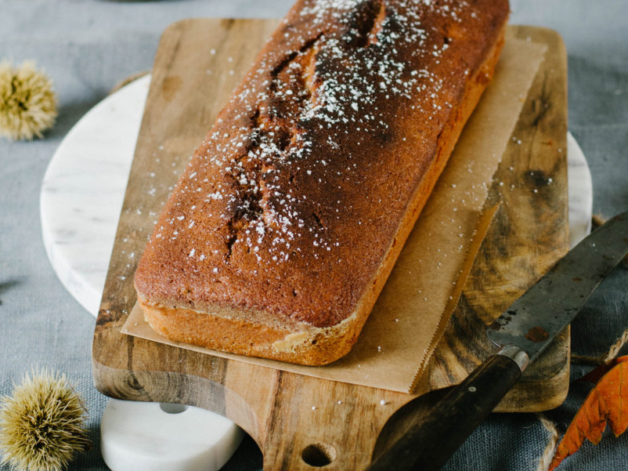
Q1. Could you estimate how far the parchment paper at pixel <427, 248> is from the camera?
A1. About 63.0 cm

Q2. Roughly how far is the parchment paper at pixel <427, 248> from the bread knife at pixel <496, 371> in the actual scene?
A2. About 8.7 cm

